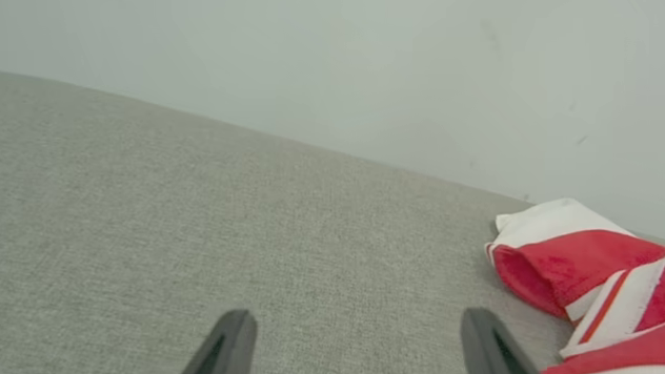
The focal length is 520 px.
Question: What's the depth of the spot at pixel [479, 244] in this frame? Use a full sentence.
Answer: The camera depth at the spot at pixel [479, 244] is 0.302 m.

Question: For the log: distance between the spot at pixel [479, 244] and the spot at pixel [600, 305]? Use a full sentence.
Answer: The distance of the spot at pixel [479, 244] from the spot at pixel [600, 305] is about 0.090 m.

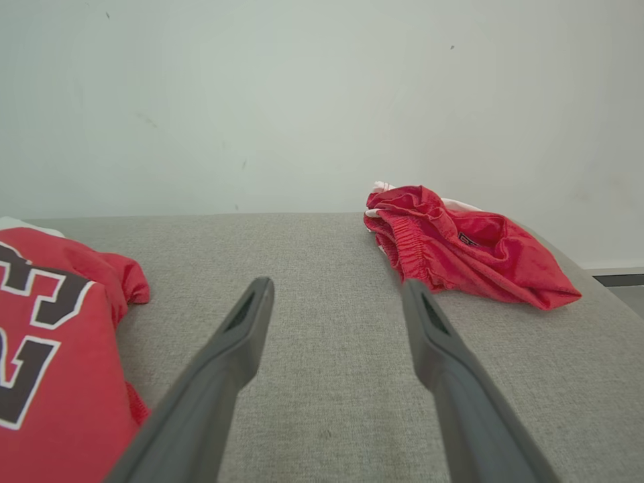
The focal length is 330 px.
Question: What's the depth of the spot at pixel [127, 194] in this frame? Use a full sentence.
Answer: The camera depth at the spot at pixel [127, 194] is 0.658 m.

Question: For the log: distance between the spot at pixel [390, 180] and the spot at pixel [145, 312]? Use a full sentence.
Answer: The distance of the spot at pixel [390, 180] from the spot at pixel [145, 312] is about 0.520 m.

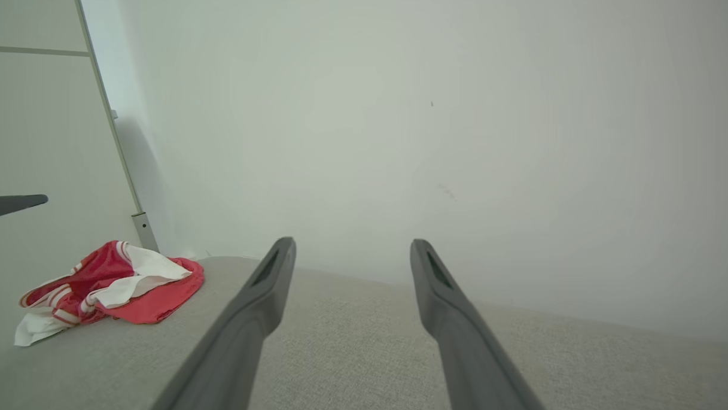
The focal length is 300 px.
Question: What's the depth of the spot at pixel [88, 48] in this frame? Use a full sentence.
Answer: The camera depth at the spot at pixel [88, 48] is 0.800 m.

Question: For the log: distance between the spot at pixel [545, 357] and the spot at pixel [88, 48]? Use a full sentence.
Answer: The distance of the spot at pixel [545, 357] from the spot at pixel [88, 48] is about 1.256 m.

